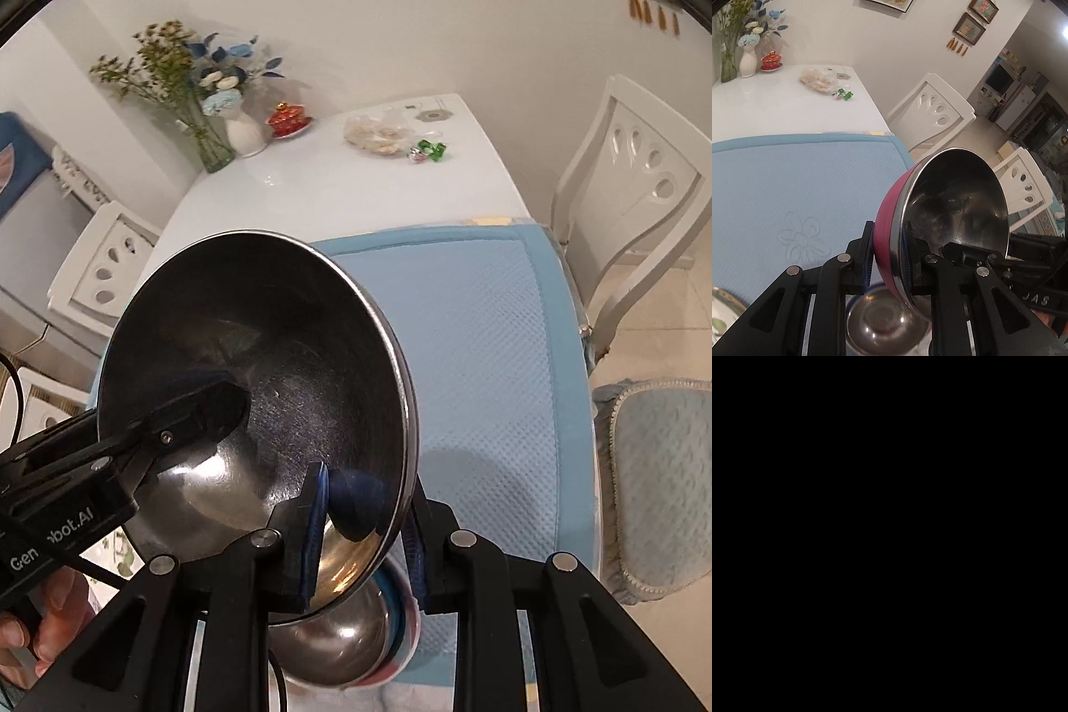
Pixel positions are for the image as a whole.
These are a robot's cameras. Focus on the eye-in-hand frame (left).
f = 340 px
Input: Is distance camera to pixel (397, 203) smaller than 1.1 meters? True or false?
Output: true
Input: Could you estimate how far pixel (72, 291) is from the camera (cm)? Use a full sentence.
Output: Pixel (72, 291) is at a depth of 55.1 centimeters.
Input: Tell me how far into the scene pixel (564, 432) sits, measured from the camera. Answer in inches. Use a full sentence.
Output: In camera coordinates, pixel (564, 432) has a depth of 9.8 inches.
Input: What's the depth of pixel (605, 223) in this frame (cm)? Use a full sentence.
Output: From the viewpoint of this photo, pixel (605, 223) is 49.7 centimeters away.
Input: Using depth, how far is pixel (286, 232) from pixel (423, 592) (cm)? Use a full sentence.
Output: The distance separating pixel (286, 232) and pixel (423, 592) is roughly 54.3 centimeters.
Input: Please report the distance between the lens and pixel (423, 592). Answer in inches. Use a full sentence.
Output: Pixel (423, 592) has a depth from the camera of 2.3 inches.
